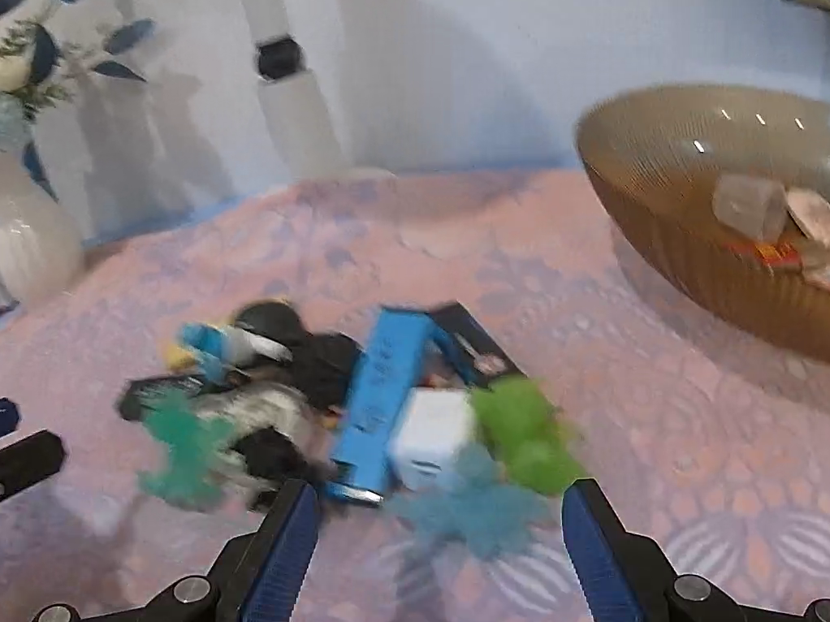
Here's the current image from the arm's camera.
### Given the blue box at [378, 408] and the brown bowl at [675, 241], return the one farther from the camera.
blue box

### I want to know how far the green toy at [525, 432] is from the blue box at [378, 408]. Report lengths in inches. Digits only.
2.2

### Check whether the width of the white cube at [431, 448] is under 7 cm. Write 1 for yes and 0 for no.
1

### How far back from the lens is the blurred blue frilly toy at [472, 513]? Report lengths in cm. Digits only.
15.6

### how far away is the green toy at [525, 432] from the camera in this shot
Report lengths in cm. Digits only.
16.4

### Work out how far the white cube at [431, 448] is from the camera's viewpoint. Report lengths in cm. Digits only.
16.3

